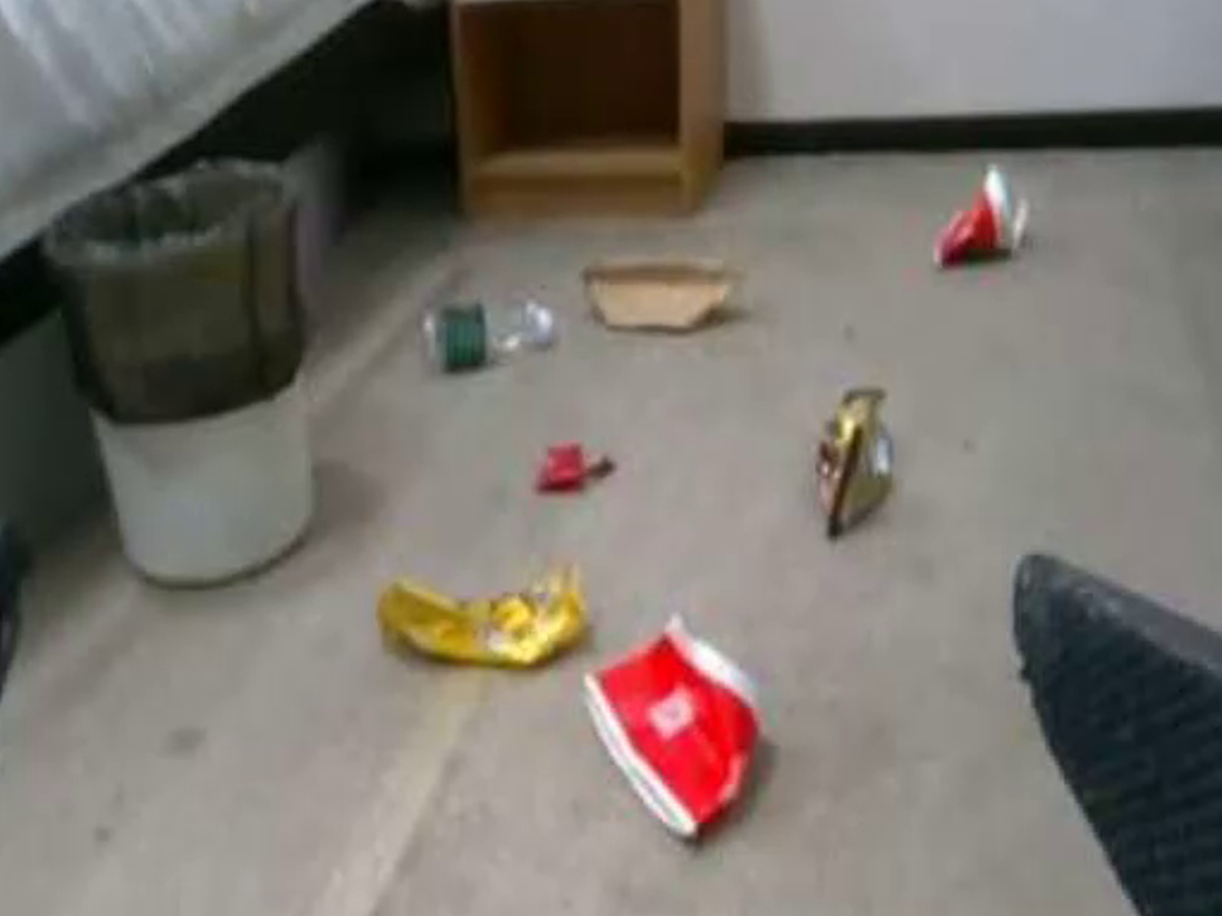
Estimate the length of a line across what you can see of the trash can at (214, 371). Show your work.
Real span: about 19.8 cm
Endpoints: (88, 404), (302, 350)
Span in pixels = sqrt((302 - 88)^2 + (404 - 350)^2) = 221 px
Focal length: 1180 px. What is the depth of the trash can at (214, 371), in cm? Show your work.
Depth = focal length * real span / span in pixels = 1180 * 19.8 / 221 = 105.7 cm
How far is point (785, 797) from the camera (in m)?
0.827
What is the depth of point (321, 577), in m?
1.132
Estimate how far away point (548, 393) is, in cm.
140.4
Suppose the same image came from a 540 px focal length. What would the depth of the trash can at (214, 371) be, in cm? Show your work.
Depth = focal length * real span / span in pixels = 540 * 19.8 / 221 = 48.4 cm
